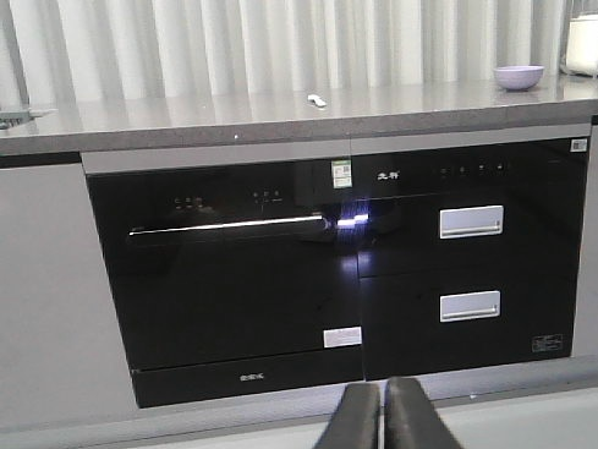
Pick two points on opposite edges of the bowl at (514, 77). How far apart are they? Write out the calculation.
Actual span ~ 11.5 cm
Opposite edges: (496, 79), (541, 76)
Apparent span = sqrt((541 - 496)**2 + (79 - 76)**2) = 45 px
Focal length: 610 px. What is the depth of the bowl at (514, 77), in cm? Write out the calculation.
Distance from the camera = focal length * actual span / apparent span = 610 * 11.5 / 45 = 155.9 cm
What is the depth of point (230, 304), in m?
1.475
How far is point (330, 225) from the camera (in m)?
1.442
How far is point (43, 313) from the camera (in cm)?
140.8
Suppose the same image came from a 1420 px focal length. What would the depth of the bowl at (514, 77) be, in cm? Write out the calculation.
Distance from the camera = focal length * actual span / apparent span = 1420 * 11.5 / 45 = 362.9 cm
